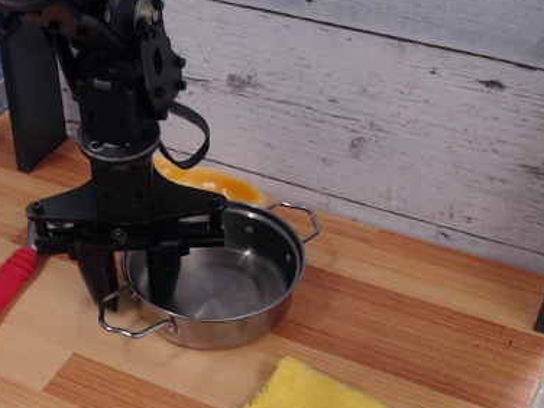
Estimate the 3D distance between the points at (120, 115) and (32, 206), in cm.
8.3
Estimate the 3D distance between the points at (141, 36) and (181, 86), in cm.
6.2
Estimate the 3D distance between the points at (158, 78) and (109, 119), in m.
0.030
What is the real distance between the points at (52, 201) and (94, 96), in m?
0.078
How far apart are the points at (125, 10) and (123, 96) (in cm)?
5.2
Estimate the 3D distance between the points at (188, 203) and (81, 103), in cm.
8.1
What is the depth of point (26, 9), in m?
0.293
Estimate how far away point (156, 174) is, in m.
0.466
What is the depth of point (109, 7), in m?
0.329
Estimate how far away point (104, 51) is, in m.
0.402
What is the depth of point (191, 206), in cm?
44.8
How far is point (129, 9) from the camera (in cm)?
34.2
